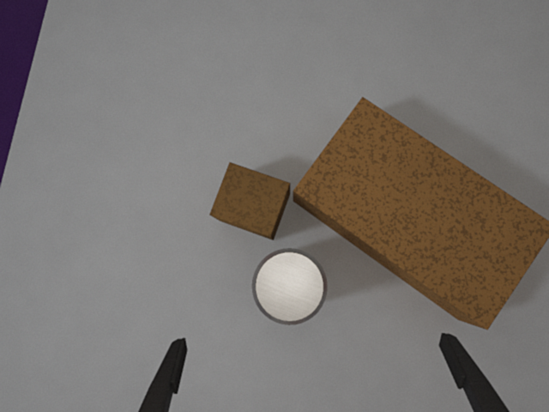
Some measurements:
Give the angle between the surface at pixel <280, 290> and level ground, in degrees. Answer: 0
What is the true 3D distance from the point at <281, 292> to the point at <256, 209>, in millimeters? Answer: 101
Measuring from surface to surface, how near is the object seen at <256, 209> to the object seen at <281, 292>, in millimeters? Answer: 17
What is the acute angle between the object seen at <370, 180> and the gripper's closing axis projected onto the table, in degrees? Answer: 38
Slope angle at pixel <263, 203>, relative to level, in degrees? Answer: 0
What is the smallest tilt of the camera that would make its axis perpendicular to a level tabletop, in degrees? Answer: 8
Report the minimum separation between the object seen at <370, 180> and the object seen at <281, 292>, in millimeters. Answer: 44
